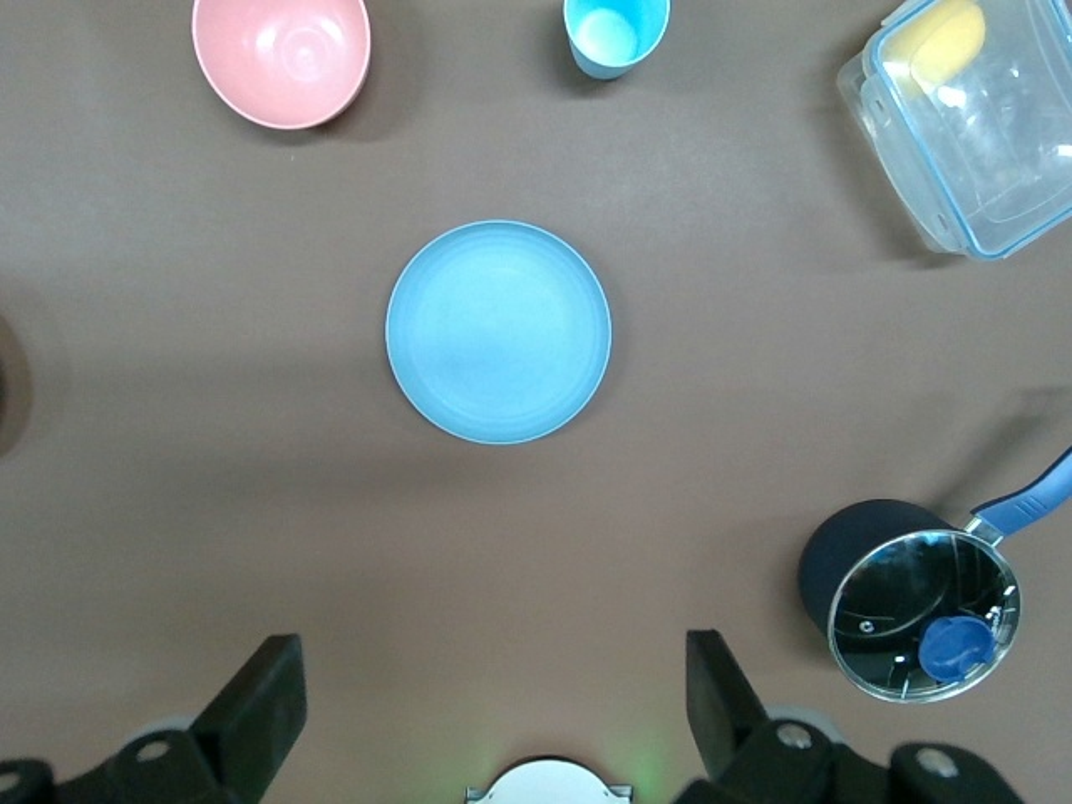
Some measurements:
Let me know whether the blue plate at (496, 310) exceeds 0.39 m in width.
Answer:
no
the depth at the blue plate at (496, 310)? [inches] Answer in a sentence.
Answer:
The depth of the blue plate at (496, 310) is 23.1 in.
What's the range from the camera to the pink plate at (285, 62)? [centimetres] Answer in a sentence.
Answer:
The pink plate at (285, 62) has a depth from the camera of 53.7 cm.
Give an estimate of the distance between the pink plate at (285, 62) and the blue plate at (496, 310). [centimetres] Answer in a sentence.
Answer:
The 3D distance between the pink plate at (285, 62) and the blue plate at (496, 310) comes to 27.0 cm.
